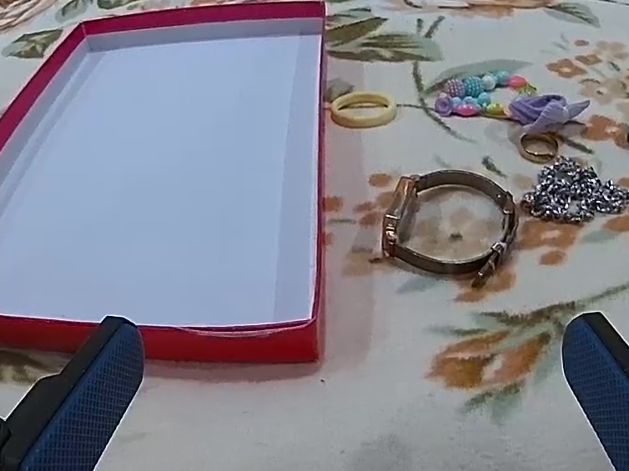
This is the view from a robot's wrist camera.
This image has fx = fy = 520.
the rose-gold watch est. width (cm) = 6
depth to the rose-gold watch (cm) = 25
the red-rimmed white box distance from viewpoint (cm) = 27
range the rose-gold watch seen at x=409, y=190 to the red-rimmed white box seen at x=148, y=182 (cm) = 14
